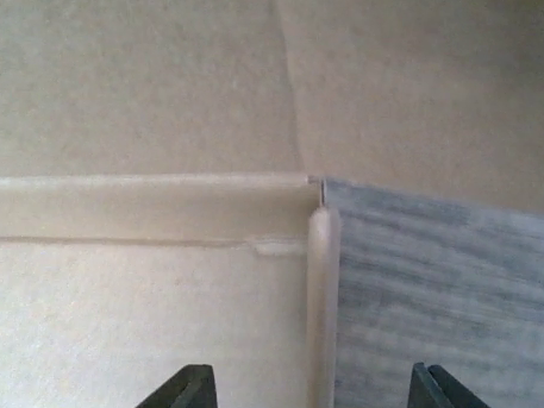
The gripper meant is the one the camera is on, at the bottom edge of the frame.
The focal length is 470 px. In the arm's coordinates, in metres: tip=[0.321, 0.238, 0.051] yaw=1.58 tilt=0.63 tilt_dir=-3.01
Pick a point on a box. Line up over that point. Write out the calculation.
Box: at (75, 288)
Where the gripper would land: (323, 372)
Offset right in the image ≈ -0.076 m
Offset up in the image ≈ 0.024 m
Image right, in the arm's axes = (cos(yaw), sin(yaw)) = (cos(1.58), sin(1.58)) = (-0.009, 1.000)
Image up, in the arm's axes = (-sin(yaw), cos(yaw)) = (-1.000, -0.009)
Move = offset right · image right + offset up · image up = -0.076 · (-0.009, 1.000) + 0.024 · (-1.000, -0.009) = (-0.023, -0.076) m
Target = tip + move = (0.321, 0.238) + (-0.023, -0.076) = (0.298, 0.162) m
Distance to move = √((-0.023)² + (-0.076)²) = 0.079 m
Lined up to begin with (within 0.02 m)? 0.079 ≥ 0.02, so no
